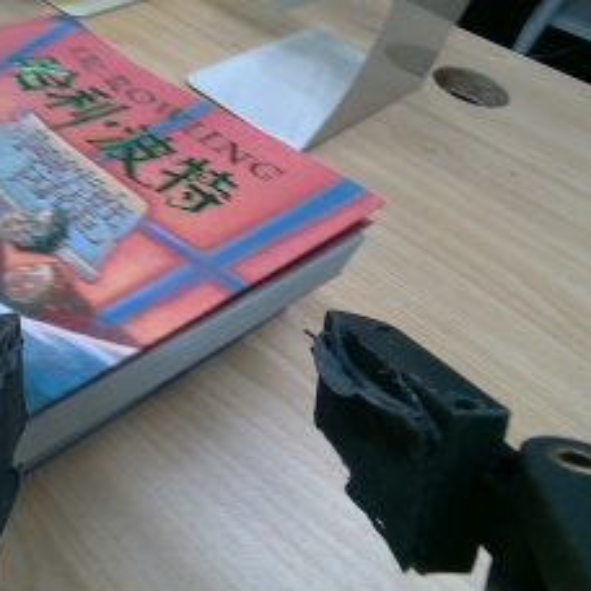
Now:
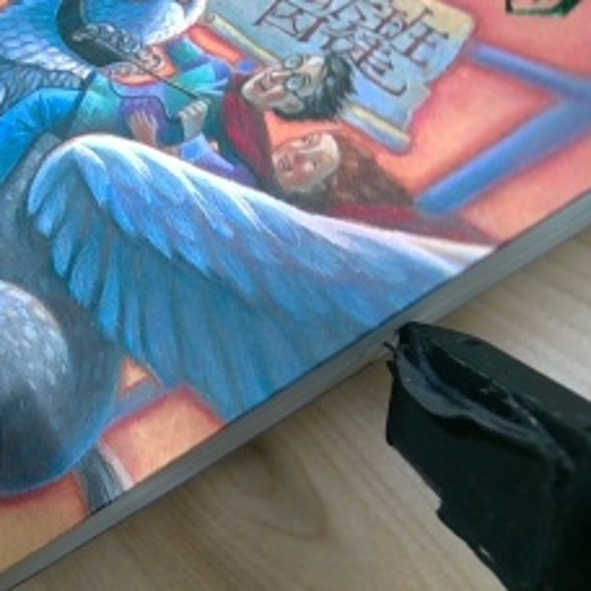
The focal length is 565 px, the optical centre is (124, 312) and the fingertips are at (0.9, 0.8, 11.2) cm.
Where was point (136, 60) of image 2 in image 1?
out of view
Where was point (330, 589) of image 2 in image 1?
out of view
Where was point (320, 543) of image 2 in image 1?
out of view
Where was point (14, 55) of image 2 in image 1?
out of view
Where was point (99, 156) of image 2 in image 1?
out of view
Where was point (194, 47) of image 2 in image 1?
out of view
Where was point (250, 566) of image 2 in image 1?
out of view
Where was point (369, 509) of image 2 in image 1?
[71, 567]
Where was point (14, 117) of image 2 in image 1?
out of view
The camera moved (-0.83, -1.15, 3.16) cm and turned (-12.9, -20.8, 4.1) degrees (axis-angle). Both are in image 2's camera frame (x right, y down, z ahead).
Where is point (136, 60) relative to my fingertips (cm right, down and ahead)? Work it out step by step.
Match in image 1: out of view, so can't triangulate
Depth ≈ 13.3 cm
Right of the camera = (x − centre x) × depth ÷ focal length = (136 − 124) × 13.3 ÷ 565 = 0.3 cm
Down from the camera = (y − centre y) × depth ÷ focal length = (60 − 312) × 13.3 ÷ 565 = -5.9 cm
Offset = (right, down, depth) − fingertips = (0.3, -5.9, 13.3) − (0.9, 0.8, 11.2) = (-0.6, -6.7, 2.1) cm
Between the fingers? no
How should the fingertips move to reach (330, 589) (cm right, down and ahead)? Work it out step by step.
Match in image 1: out of view, so can't triangulate
Depth ≈ 12.0 cm
Right of the camera = (x − centre x) × depth ÷ focal length = (330 − 124) × 12.0 ÷ 565 = 4.4 cm
Down from the camera = (y − centre y) × depth ÷ focal length = (589 − 312) × 12.0 ÷ 565 = 5.9 cm
Offset = (right, down, depth) − fingertips = (4.4, 5.9, 12.0) − (0.9, 0.8, 11.2) = (3.5, 5.1, 0.8) cm
Between the fingers? no
